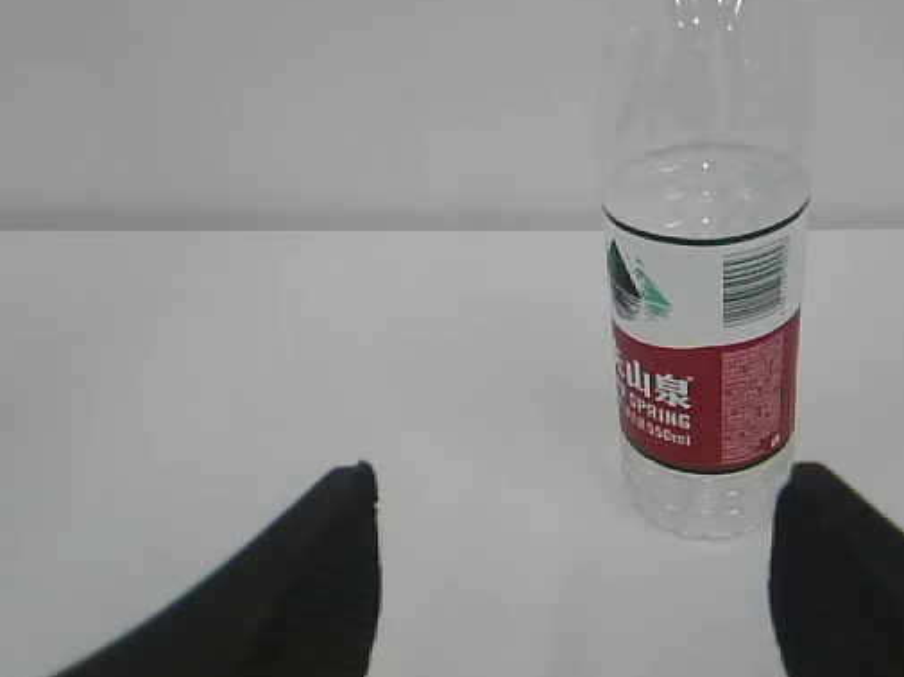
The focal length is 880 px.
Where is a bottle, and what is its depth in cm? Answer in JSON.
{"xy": [702, 111], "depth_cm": 48.5}
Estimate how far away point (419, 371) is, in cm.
41.4
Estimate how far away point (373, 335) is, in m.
0.443
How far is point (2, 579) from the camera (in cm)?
32.6
